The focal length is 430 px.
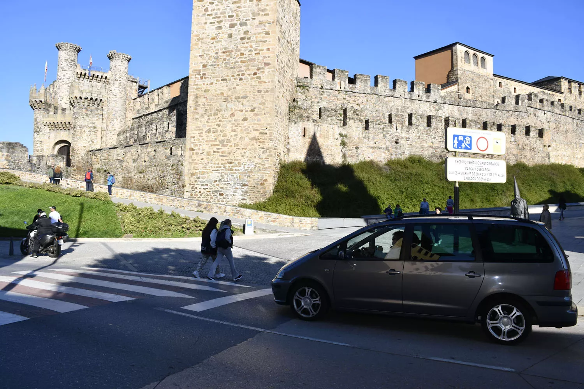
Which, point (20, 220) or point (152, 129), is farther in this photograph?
point (152, 129)

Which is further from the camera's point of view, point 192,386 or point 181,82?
point 181,82

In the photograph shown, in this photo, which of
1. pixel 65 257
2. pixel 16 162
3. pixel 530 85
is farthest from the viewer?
pixel 530 85

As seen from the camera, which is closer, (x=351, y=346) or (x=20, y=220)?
(x=351, y=346)

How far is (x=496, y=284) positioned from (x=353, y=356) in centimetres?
210

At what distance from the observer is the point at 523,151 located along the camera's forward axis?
36156 millimetres

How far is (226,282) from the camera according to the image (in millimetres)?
9609

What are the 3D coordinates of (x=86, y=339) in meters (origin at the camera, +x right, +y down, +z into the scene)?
(-2.45, 1.72, 5.14)

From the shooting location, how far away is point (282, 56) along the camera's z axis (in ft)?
81.3

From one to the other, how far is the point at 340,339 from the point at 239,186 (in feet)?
61.6

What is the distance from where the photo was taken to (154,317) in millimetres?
6246

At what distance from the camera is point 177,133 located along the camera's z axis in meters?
32.7

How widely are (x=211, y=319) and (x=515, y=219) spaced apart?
447cm

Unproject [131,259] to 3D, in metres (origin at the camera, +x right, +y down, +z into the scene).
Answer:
(-4.59, 1.86, 12.31)

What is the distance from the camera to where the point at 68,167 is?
3747 centimetres

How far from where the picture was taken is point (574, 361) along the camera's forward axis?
4820mm

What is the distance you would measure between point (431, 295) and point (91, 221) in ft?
54.1

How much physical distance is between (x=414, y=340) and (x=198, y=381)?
289cm

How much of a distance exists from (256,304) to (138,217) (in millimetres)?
13269

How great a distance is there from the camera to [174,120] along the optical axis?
33469 millimetres

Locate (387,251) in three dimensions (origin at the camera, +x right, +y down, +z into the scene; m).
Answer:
(1.36, 0.81, 6.12)

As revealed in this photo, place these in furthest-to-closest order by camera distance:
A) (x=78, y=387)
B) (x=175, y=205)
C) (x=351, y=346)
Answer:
(x=175, y=205)
(x=351, y=346)
(x=78, y=387)

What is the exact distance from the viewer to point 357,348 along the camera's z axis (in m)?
5.14
